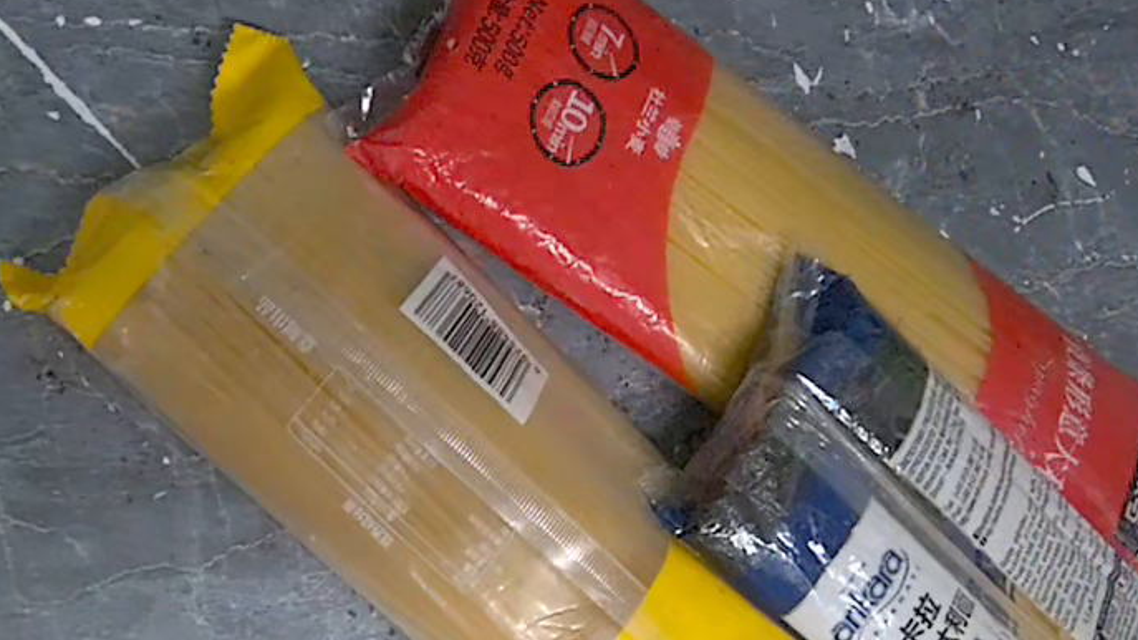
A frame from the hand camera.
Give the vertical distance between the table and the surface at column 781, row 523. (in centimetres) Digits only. 3.9
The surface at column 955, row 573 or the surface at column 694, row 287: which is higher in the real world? surface at column 955, row 573
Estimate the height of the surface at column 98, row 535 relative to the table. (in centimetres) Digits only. 0.0
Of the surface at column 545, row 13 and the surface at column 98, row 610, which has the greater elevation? surface at column 545, row 13
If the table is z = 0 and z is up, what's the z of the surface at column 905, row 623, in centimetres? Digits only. 4.1
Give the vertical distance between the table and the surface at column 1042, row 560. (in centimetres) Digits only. 4.2
